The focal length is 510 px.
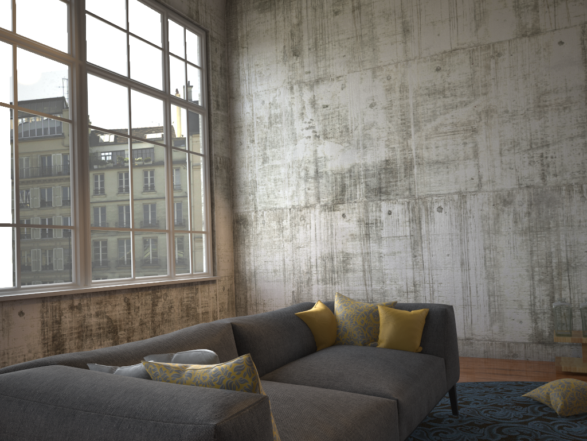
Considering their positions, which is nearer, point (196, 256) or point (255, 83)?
point (196, 256)

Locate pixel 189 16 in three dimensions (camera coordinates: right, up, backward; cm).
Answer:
(-135, 286, -661)

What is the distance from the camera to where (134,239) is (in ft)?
18.5

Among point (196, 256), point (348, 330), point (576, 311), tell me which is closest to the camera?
point (348, 330)

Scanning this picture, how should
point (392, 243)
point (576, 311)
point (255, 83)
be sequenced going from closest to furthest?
1. point (576, 311)
2. point (392, 243)
3. point (255, 83)

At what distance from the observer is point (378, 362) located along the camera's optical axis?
3.01 m

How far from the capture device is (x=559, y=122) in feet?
17.6

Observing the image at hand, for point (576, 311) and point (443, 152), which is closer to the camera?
point (576, 311)

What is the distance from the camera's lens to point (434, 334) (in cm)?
349

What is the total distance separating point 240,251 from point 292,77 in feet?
8.14

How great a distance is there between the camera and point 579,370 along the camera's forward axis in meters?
4.72

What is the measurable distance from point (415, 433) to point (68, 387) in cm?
248

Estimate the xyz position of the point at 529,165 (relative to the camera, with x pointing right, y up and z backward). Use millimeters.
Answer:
(2554, 770, -5500)

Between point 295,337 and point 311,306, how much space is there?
0.57 m

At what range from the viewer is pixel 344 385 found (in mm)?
2691

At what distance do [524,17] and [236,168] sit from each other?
400 cm

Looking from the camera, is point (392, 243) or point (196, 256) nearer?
point (392, 243)

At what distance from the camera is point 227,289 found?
7.09 meters

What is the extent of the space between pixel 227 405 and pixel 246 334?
164 centimetres

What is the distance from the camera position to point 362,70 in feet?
21.0

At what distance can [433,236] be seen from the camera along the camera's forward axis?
5.96m

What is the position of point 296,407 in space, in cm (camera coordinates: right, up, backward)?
(1, -72, -215)

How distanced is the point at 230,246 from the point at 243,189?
0.82 metres
